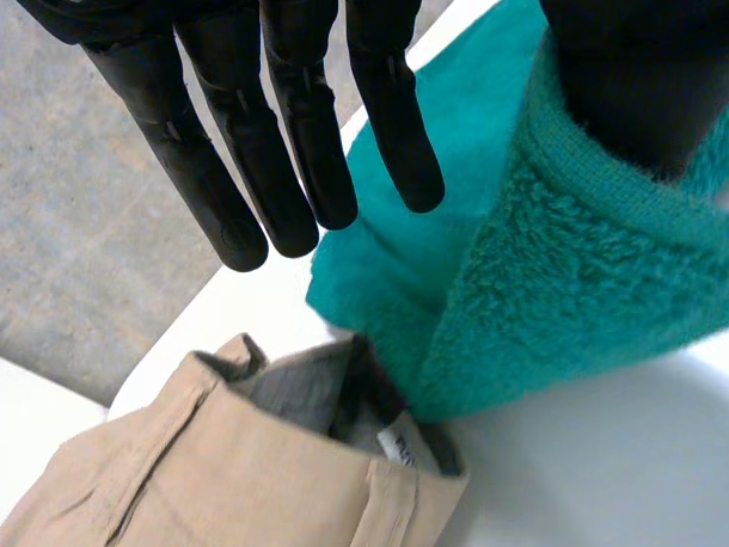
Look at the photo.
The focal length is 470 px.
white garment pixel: Can't see any white garment.
